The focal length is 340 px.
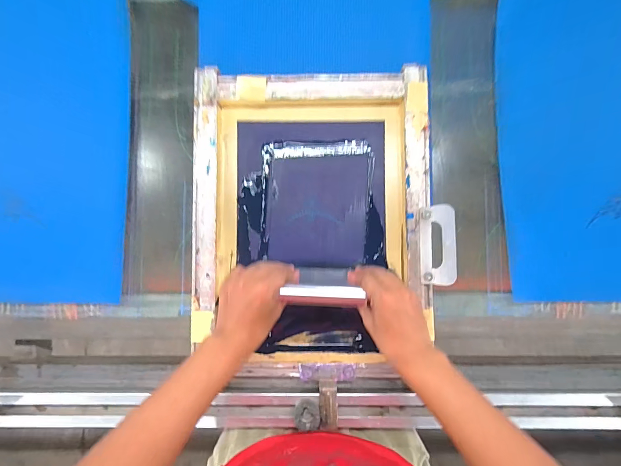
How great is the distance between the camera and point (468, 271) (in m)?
0.556

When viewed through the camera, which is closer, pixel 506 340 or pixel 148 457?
pixel 148 457

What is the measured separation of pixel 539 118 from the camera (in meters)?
0.664

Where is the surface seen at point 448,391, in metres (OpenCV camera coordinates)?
(0.153, 0.176, 0.378)

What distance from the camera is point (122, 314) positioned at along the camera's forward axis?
559 millimetres

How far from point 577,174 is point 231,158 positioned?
0.616 metres

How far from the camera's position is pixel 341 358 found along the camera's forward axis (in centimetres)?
52.4

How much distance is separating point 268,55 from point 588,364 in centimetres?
73.1

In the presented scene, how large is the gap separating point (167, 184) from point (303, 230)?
246 mm

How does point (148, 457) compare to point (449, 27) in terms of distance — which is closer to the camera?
point (148, 457)

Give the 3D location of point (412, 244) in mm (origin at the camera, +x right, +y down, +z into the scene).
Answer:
(159, 18, 532)

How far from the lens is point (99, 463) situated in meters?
0.299

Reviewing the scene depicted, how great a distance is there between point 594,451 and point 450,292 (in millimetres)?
1197

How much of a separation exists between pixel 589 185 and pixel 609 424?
38.3cm

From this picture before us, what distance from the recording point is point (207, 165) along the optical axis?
21.32 inches

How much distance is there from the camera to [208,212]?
0.539 meters

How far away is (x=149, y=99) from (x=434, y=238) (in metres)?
0.514

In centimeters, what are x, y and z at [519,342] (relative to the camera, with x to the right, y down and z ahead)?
(33.2, 17.4, 54.1)

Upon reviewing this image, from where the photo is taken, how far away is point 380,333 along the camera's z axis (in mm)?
424

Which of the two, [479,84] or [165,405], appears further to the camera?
[479,84]

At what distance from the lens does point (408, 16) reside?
53.4 cm
